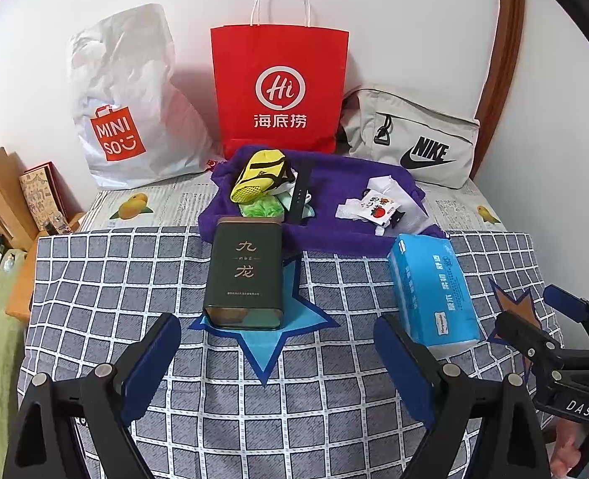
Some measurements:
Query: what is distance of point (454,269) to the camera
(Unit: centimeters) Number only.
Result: 28.5
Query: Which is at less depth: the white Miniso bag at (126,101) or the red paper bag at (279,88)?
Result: white Miniso bag
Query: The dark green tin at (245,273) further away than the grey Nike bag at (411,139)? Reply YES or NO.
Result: NO.
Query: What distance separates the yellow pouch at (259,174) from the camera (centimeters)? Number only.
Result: 38.2
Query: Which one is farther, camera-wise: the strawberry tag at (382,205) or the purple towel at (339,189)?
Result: purple towel
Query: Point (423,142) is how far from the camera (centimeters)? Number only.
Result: 45.3
